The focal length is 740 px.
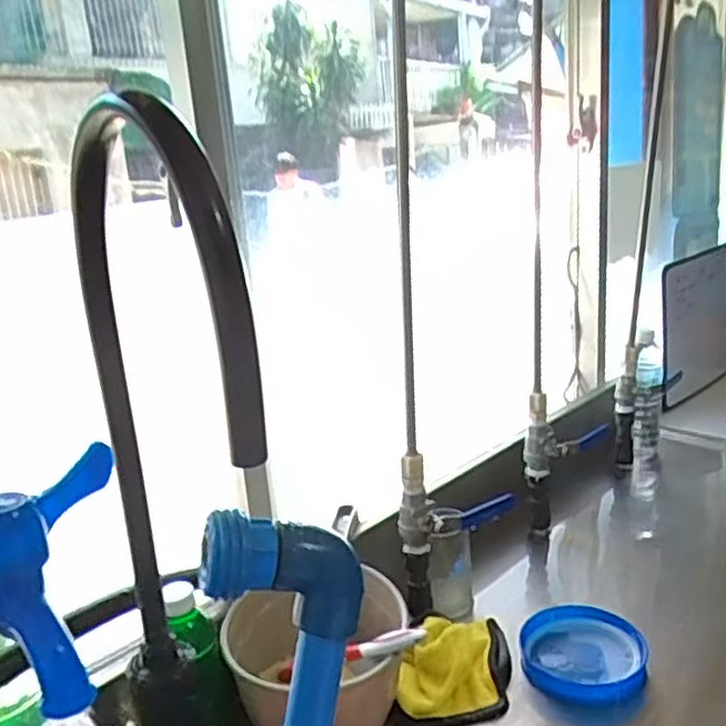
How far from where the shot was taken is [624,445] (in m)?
1.145

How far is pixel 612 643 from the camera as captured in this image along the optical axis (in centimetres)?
75.7

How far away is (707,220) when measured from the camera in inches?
61.70

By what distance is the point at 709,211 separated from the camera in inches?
62.55

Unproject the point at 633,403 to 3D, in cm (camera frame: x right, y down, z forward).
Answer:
(40.9, 6.1, 111.8)

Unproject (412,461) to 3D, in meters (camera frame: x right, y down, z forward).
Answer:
(0.051, 0.101, 0.762)

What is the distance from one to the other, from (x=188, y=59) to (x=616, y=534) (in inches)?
36.89

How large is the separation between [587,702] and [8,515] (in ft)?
1.926

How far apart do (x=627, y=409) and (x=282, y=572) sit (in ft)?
3.067

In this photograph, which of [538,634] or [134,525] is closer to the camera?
[134,525]

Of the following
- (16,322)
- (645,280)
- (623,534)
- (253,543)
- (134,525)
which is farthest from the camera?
(645,280)

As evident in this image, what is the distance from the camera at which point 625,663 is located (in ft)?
2.374

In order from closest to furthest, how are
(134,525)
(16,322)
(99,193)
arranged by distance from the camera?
(99,193) → (134,525) → (16,322)

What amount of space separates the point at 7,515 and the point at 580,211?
1090 mm

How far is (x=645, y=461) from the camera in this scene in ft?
3.846

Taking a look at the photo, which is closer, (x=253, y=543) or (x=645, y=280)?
(x=253, y=543)

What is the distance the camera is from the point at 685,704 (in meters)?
0.726

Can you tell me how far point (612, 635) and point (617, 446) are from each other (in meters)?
0.429

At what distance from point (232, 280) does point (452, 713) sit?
0.519 meters

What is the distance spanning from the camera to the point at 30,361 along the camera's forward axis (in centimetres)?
60.6

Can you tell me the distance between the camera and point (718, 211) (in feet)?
5.279

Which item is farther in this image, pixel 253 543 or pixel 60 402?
pixel 60 402

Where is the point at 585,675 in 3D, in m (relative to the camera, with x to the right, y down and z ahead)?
(0.217, 0.304, 0.719)
